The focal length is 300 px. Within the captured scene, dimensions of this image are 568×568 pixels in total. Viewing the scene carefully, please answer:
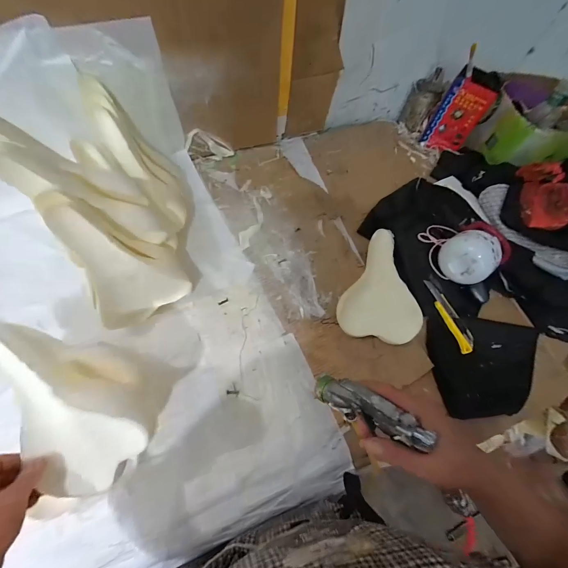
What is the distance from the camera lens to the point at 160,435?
515mm

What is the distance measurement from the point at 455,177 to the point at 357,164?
0.283m

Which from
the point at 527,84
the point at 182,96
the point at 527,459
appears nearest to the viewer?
the point at 182,96

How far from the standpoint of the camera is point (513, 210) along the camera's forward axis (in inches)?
29.34

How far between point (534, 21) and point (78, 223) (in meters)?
1.303

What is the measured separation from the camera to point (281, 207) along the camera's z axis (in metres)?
0.742

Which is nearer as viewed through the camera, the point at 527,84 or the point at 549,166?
the point at 549,166

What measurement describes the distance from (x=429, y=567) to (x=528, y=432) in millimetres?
1245

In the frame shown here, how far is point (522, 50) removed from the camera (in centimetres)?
91.0

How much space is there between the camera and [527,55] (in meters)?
0.912

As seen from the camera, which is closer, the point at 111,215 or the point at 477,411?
the point at 111,215

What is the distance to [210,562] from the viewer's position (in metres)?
0.368

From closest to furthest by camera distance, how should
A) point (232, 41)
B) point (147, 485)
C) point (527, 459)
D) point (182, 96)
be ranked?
1. point (147, 485)
2. point (232, 41)
3. point (182, 96)
4. point (527, 459)

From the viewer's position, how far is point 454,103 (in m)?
0.796

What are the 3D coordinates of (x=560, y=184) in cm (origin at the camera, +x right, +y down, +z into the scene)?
(61.3, -22.0, 65.6)

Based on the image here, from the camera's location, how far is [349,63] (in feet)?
2.715

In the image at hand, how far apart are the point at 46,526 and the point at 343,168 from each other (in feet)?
3.072

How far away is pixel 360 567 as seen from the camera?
9.20 inches

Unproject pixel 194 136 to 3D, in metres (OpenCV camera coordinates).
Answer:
(-0.222, -0.364, 0.732)

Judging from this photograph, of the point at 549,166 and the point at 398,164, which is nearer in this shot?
the point at 549,166

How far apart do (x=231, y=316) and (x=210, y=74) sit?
506 mm

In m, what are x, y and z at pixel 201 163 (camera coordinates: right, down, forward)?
(-0.217, -0.315, 0.777)

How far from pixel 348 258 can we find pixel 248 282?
0.791 ft
